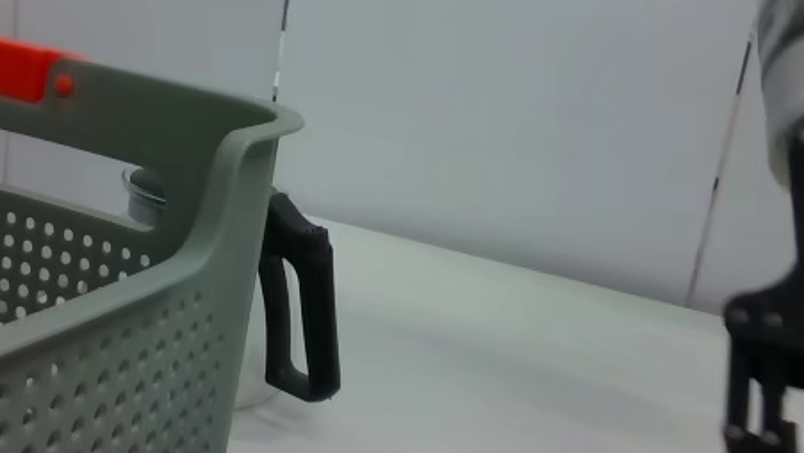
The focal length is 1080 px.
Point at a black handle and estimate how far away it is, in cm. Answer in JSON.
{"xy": [296, 241], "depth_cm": 54.7}
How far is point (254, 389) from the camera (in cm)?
61.1
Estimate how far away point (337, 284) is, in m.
0.824
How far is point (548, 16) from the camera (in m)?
0.899
